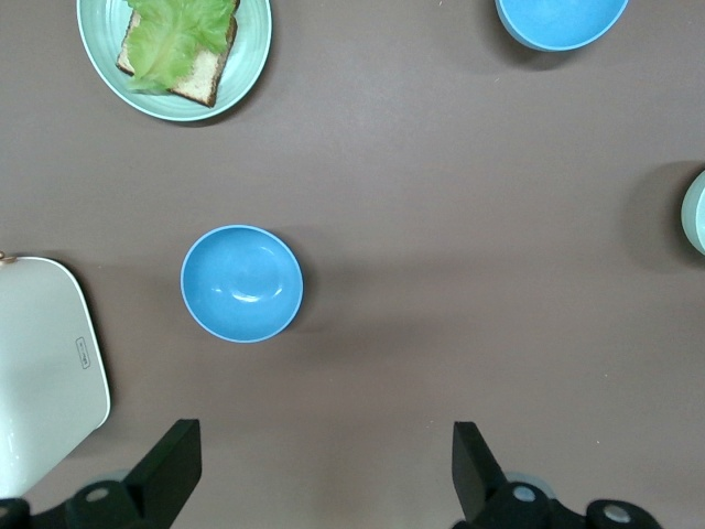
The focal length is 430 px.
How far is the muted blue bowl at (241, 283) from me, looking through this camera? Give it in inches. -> approximately 19.9 in
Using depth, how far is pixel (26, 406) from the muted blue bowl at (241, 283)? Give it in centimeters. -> approximately 23.4 cm
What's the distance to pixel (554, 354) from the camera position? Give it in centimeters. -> approximately 54.3 cm
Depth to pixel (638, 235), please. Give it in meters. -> approximately 0.510 m
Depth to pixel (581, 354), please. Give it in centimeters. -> approximately 54.4 cm
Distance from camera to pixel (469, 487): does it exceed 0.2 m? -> nope
